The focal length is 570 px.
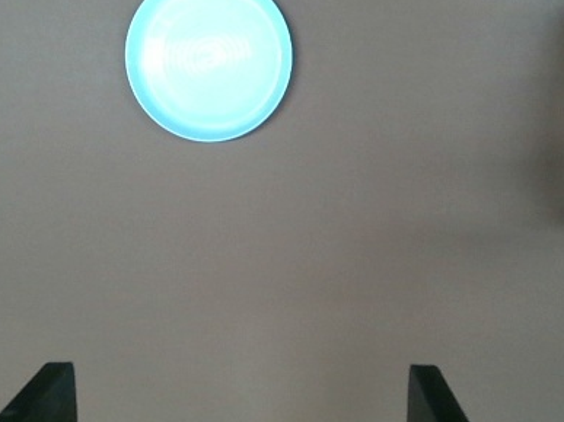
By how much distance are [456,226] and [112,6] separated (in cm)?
46.4

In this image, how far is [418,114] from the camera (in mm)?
626

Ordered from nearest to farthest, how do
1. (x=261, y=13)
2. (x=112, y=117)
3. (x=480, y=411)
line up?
(x=261, y=13), (x=112, y=117), (x=480, y=411)

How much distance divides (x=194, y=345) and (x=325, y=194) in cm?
24.8

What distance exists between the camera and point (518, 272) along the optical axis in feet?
2.16

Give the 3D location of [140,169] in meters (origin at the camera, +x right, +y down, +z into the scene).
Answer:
(-0.166, -0.049, 0.661)

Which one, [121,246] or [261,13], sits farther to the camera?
[121,246]

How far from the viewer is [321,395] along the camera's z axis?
0.71m

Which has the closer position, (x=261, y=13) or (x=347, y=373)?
(x=261, y=13)

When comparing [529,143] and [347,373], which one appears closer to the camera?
[529,143]

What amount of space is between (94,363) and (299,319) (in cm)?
26.7

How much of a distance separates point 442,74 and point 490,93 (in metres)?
0.06

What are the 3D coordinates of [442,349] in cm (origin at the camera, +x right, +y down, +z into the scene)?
(19.1, 16.5, 68.3)

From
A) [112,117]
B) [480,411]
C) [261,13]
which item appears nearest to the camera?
[261,13]

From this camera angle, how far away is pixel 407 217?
0.65 m

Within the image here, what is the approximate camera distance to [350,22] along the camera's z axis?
0.61 meters

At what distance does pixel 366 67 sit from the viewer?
0.62 m

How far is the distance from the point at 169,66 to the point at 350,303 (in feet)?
1.14

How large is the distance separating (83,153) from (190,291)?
0.21 metres

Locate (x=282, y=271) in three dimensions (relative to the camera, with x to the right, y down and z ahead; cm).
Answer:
(0.0, 7.1, 67.5)

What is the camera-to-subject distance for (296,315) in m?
0.69

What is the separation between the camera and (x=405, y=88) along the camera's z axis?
62.1cm

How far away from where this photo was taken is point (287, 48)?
606mm
